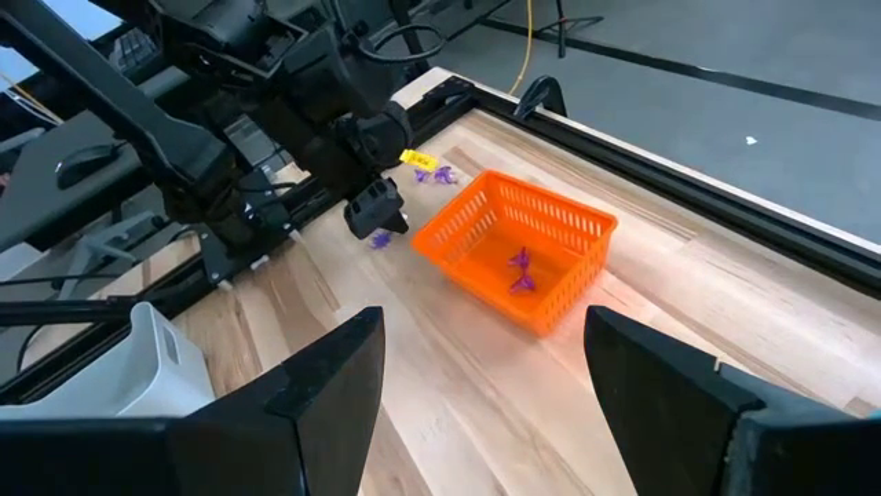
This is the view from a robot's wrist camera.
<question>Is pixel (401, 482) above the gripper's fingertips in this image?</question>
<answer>No.</answer>
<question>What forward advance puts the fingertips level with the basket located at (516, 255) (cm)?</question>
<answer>To be level with the basket located at (516, 255), the gripper must still advance 30.7 centimeters.</answer>
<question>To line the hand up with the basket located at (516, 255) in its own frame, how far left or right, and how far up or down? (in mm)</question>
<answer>In the gripper frame, pointing the fingers straight at the basket located at (516, 255) calls for a shift of 55 millimeters to the right and 104 millimeters down.</answer>
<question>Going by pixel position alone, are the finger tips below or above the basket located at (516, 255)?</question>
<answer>In the picture, the finger tips are below the basket located at (516, 255).</answer>
